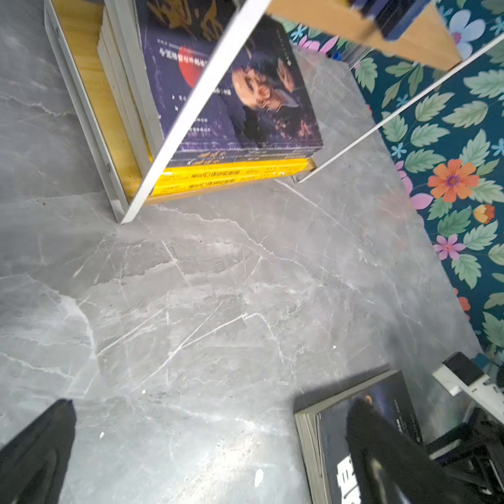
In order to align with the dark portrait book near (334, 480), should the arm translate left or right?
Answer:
right
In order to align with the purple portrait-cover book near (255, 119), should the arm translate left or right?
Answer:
right
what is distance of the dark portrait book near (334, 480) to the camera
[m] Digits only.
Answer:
0.283
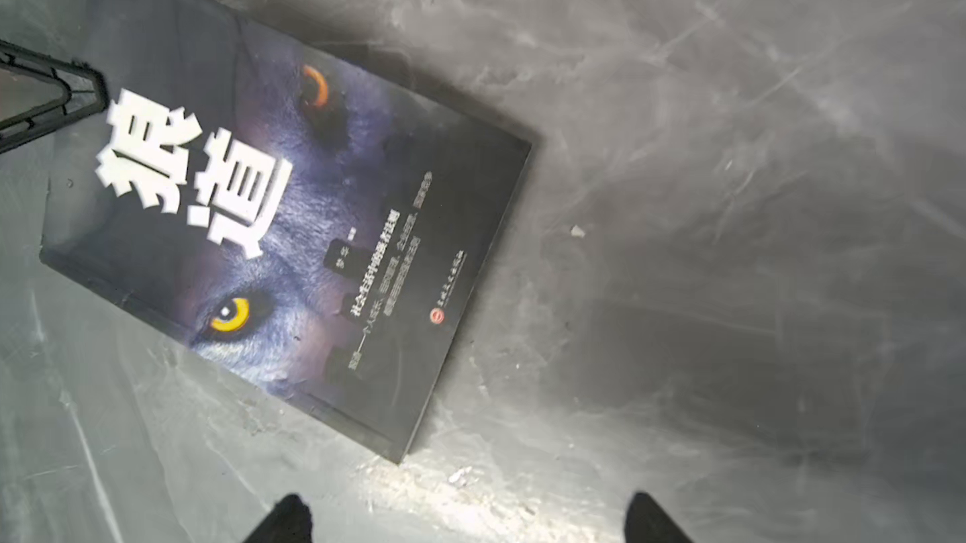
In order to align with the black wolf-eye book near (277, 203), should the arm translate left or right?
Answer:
left
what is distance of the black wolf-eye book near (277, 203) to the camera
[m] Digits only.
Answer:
0.210
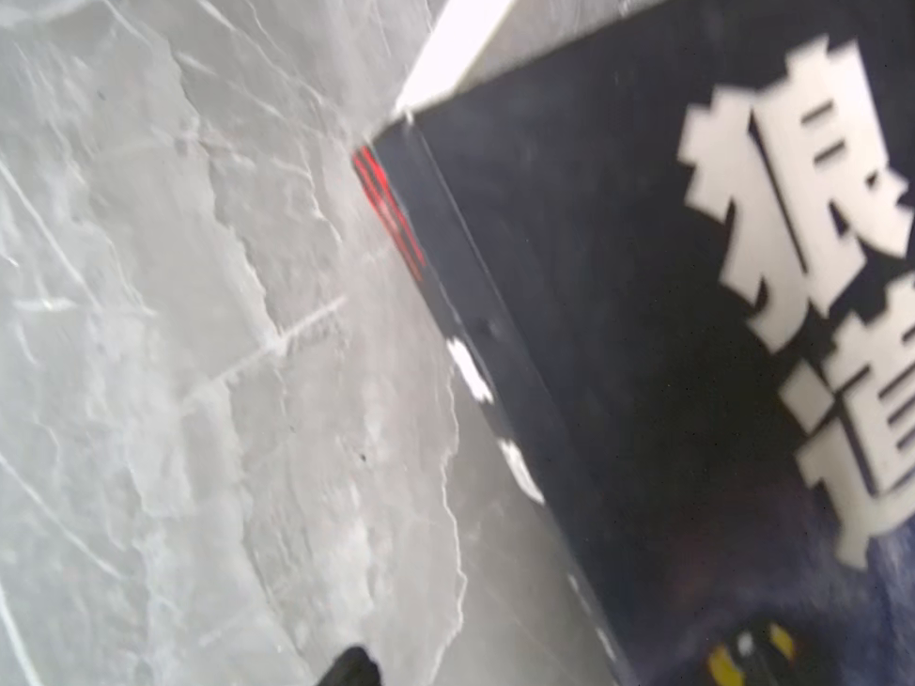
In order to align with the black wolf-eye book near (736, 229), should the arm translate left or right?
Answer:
right
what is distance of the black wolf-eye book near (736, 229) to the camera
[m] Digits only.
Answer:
0.117
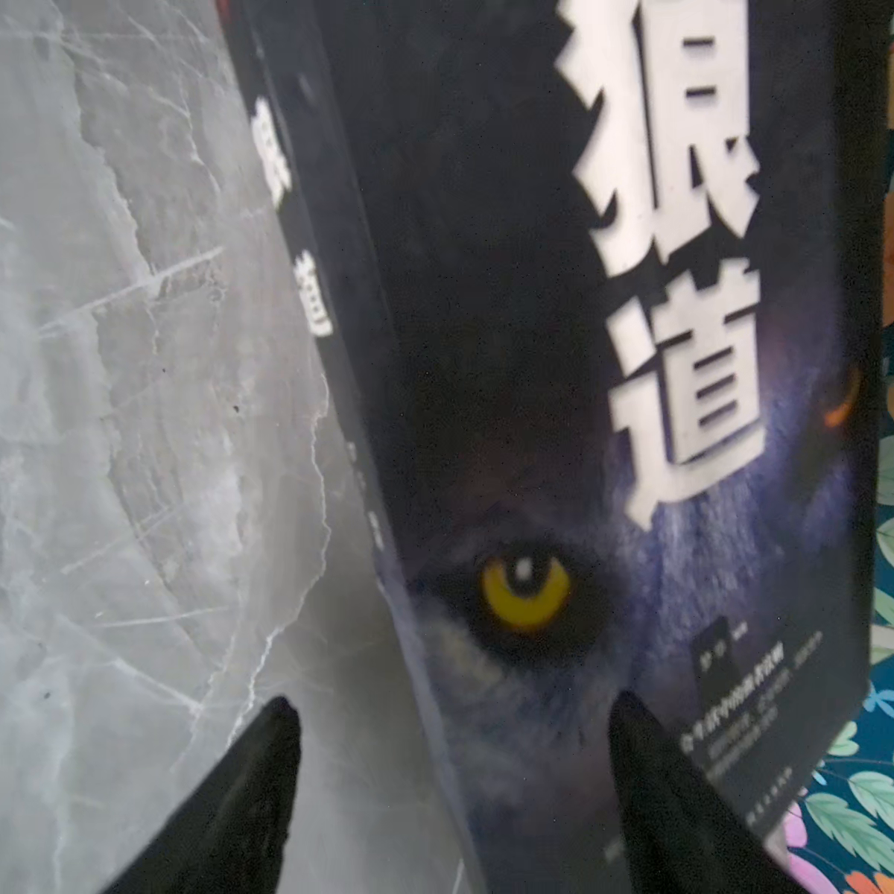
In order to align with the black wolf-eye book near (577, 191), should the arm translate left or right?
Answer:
right
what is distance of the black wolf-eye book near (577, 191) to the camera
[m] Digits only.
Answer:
0.093
